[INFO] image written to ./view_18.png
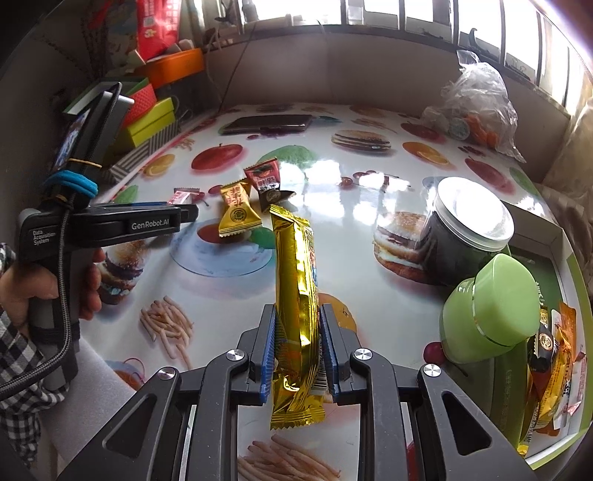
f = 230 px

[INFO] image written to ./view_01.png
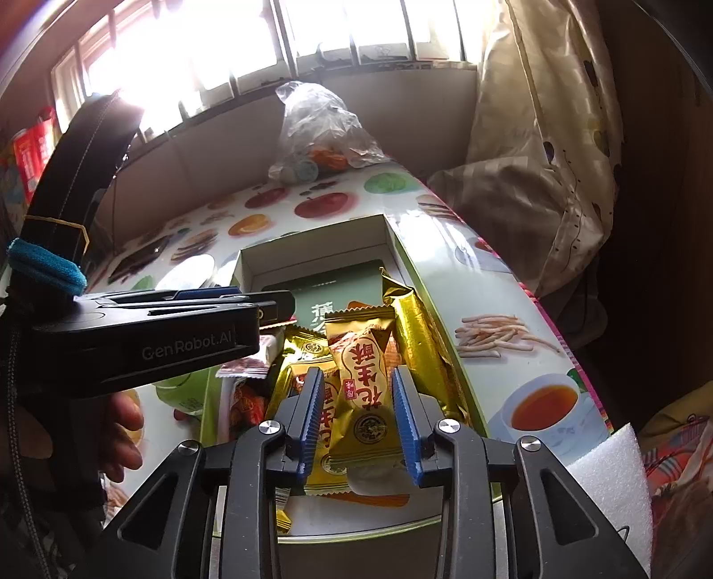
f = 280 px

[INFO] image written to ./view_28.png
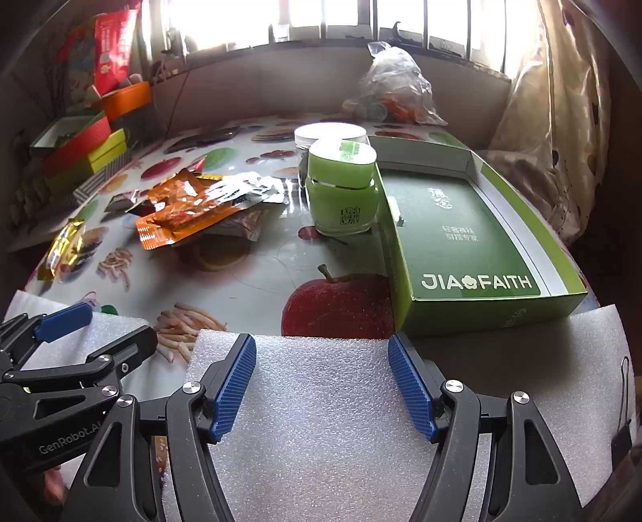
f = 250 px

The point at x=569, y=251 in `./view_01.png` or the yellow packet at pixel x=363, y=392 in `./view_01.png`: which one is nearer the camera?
The yellow packet at pixel x=363, y=392 in `./view_01.png`.
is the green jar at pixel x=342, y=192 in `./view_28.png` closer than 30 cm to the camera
Yep.
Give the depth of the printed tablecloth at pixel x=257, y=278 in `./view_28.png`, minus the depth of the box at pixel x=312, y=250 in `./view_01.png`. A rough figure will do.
-10 cm.
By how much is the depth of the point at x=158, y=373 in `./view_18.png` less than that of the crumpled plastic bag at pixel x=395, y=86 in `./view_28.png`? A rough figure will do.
34 cm.
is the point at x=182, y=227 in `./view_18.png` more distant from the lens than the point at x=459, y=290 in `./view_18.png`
Yep.
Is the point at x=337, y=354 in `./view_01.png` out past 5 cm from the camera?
Yep.
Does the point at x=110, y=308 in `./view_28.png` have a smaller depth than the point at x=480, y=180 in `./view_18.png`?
Yep.
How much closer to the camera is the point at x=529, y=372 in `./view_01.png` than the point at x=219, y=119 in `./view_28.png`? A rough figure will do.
42 cm.
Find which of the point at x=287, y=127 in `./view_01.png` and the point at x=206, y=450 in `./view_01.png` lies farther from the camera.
The point at x=287, y=127 in `./view_01.png`.
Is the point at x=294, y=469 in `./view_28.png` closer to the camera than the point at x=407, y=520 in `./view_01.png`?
Yep.
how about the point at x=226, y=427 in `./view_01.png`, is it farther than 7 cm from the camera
Yep.
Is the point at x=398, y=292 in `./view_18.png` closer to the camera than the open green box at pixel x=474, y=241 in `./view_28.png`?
Yep.
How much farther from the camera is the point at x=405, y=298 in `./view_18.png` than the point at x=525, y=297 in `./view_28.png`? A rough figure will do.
5 cm.
